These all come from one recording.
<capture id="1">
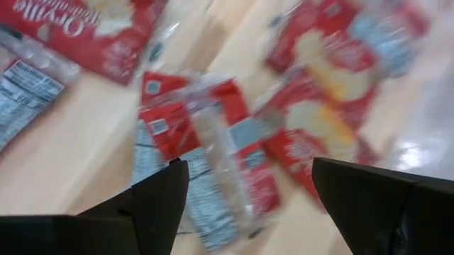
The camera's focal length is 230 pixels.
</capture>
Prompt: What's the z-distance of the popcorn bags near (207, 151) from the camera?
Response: 257 mm

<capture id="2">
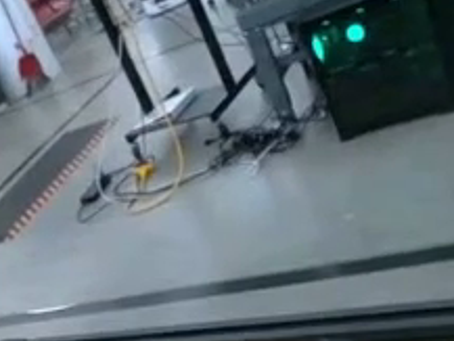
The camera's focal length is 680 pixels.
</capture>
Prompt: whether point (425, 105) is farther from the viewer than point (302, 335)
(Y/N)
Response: Y

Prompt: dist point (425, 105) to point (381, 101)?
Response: 177 mm

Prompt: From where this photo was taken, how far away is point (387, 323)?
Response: 359 mm

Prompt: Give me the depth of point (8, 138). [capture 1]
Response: 218 mm

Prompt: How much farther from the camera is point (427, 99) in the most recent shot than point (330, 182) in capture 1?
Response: 2937 mm

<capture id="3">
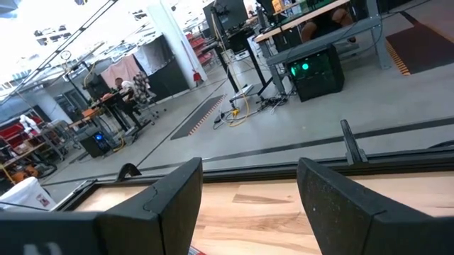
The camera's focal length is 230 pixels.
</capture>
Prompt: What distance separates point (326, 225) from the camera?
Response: 78 mm

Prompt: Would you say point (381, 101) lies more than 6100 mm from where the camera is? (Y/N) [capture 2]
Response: N

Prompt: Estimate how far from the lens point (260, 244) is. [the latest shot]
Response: 297 mm

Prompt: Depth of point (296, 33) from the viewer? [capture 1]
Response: 300 mm

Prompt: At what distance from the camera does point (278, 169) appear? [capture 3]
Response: 387 mm

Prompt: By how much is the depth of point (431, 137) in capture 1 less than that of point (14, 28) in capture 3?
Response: 3605 mm

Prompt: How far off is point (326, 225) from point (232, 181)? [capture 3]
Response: 376 mm

